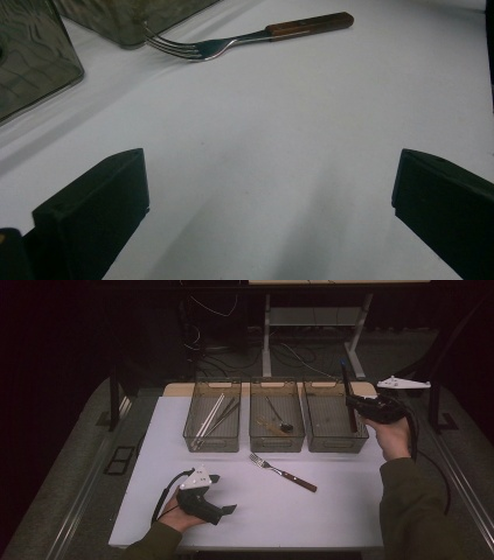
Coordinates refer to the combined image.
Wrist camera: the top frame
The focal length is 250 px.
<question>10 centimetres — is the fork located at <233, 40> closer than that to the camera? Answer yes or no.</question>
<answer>no</answer>
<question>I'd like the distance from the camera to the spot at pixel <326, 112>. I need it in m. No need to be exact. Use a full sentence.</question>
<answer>The spot at pixel <326, 112> has a depth from the camera of 0.18 metres.</answer>
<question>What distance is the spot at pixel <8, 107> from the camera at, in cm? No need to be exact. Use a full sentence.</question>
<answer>The distance from the camera to the spot at pixel <8, 107> is 14 centimetres.</answer>
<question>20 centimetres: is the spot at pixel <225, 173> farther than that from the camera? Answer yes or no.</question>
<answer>no</answer>
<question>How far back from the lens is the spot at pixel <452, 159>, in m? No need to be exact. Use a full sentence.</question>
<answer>Looking through the camera, the spot at pixel <452, 159> is about 0.17 metres away.</answer>
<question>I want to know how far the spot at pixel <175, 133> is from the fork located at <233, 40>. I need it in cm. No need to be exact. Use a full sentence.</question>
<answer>The 3D distance between the spot at pixel <175, 133> and the fork located at <233, 40> comes to 11 centimetres.</answer>
